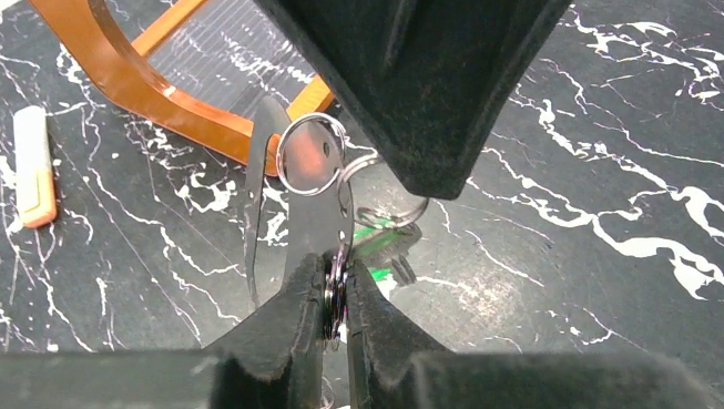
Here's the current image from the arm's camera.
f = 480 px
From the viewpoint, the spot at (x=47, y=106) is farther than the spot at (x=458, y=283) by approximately 12.3 cm.
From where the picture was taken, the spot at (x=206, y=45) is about 40.1 cm away.
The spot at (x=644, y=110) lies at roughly 31.8 cm from the camera.
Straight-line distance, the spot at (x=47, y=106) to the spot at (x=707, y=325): 48.4 cm.
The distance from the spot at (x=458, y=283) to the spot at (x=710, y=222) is 14.4 cm.
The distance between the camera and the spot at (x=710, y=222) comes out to 27.1 cm.
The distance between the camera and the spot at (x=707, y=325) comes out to 24.3 cm.
